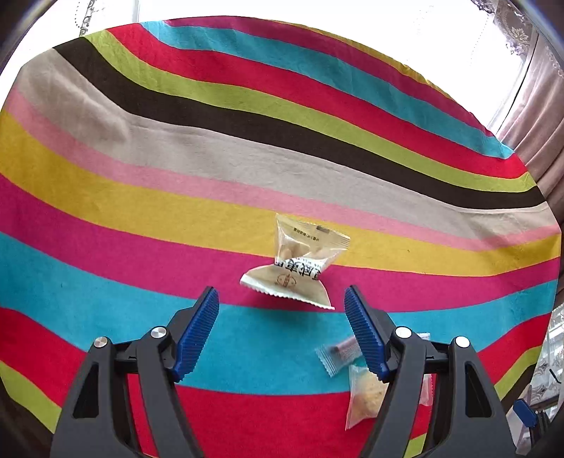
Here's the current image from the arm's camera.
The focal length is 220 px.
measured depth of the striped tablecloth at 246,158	21 centimeters
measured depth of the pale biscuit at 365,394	11 centimeters
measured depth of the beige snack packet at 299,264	14 centimeters
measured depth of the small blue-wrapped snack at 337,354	13 centimeters
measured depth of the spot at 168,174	18 centimeters
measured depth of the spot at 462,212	28 centimeters
